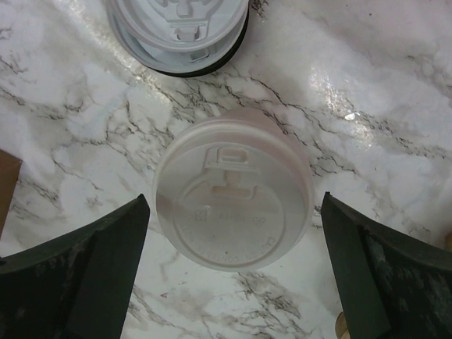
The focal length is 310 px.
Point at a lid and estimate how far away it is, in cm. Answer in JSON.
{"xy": [179, 12], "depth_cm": 19.5}
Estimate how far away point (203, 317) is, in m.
0.352
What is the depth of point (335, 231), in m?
0.127
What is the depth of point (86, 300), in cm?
9.0
